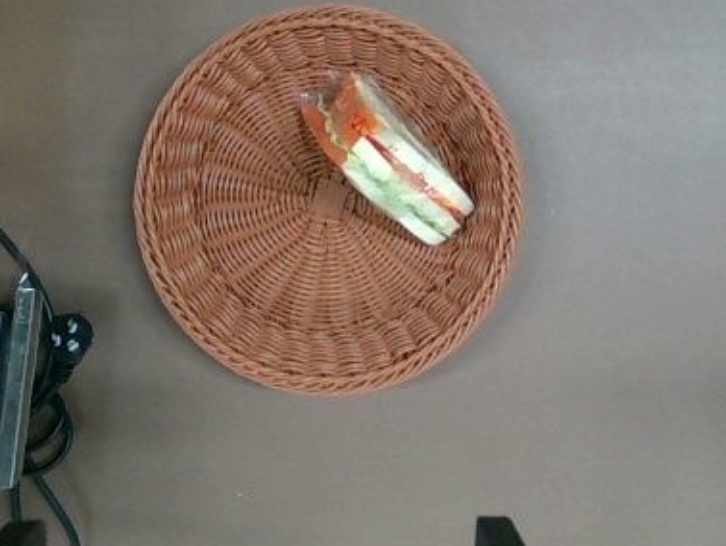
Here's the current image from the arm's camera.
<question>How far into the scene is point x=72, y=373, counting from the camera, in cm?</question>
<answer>Close to 62.7 cm.</answer>
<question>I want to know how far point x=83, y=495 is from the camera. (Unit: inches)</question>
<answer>It's 25.3 in away.</answer>
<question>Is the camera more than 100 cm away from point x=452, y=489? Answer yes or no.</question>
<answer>no</answer>
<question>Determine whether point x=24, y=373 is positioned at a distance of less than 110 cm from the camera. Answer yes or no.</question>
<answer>yes</answer>
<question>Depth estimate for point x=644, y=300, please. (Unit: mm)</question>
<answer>The camera is 629 mm from point x=644, y=300.</answer>
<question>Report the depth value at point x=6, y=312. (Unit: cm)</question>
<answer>Depth: 55.3 cm.</answer>
